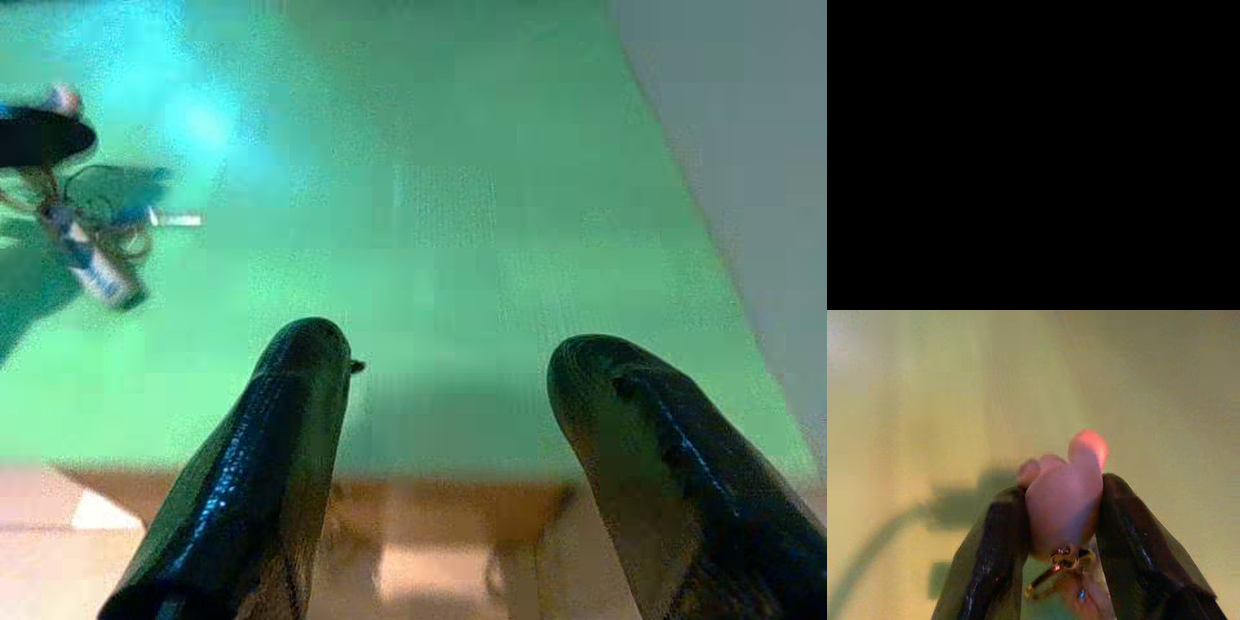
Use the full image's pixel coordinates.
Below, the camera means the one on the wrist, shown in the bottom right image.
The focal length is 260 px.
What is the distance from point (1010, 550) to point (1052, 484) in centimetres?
2.6

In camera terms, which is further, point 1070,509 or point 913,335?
point 913,335

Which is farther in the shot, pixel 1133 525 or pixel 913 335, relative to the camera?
pixel 913 335

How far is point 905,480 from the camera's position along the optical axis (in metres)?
0.150

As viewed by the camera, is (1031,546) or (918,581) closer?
(1031,546)

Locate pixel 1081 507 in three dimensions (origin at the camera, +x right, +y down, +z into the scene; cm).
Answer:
(1.3, 1.3, 8.0)

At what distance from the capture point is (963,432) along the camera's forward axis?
0.572ft

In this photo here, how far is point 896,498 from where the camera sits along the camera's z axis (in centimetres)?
14.4

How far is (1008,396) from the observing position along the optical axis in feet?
0.654

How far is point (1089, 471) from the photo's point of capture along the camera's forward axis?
0.086m

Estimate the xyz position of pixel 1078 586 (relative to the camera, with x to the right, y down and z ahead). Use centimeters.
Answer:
(1.5, 4.3, 9.3)

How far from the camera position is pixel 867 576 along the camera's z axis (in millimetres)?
124

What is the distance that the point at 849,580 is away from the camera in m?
0.122

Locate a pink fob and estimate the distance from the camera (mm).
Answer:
[1063,500], 80 mm

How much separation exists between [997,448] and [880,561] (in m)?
0.091

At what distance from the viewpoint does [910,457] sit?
0.518ft

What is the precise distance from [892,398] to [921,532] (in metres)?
0.100

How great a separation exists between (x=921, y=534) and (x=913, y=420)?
7.8cm
